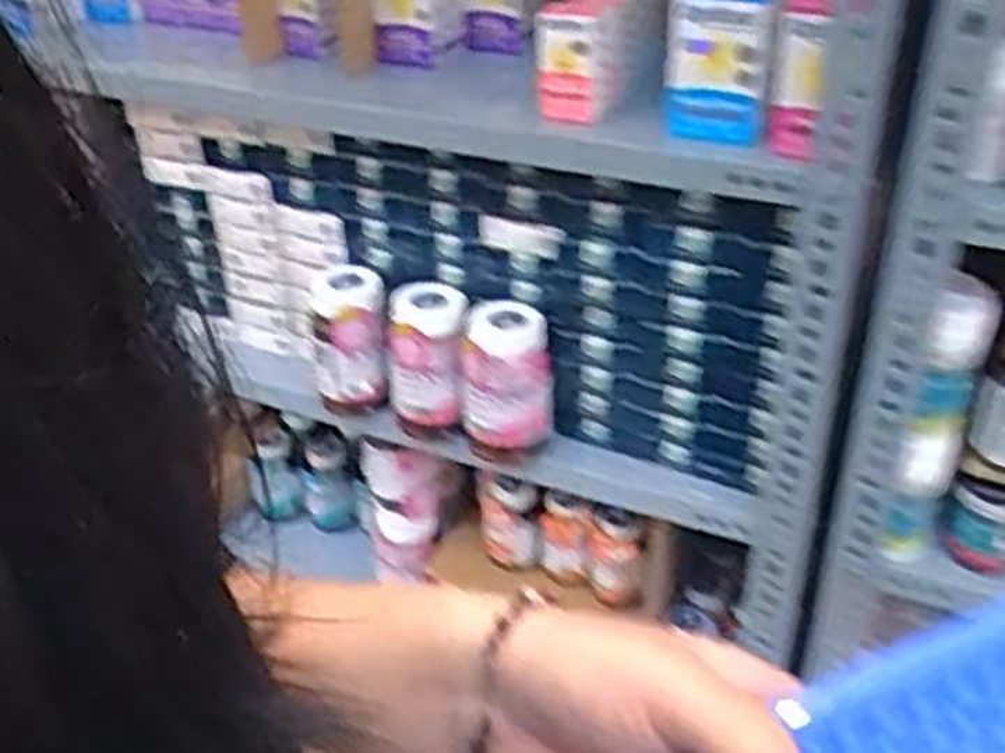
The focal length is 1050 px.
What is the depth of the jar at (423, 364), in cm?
97.1
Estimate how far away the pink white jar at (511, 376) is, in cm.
95.1
